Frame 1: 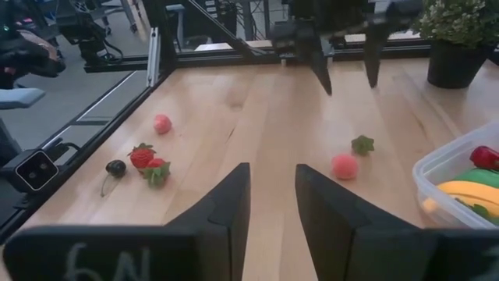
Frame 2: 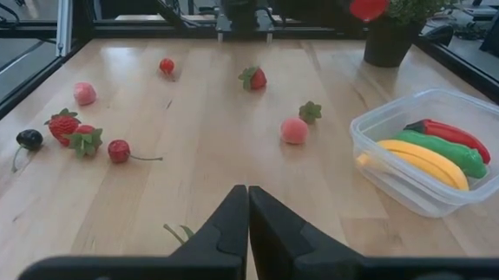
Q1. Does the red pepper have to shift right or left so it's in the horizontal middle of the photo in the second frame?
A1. left

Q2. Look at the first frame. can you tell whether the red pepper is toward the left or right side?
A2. right

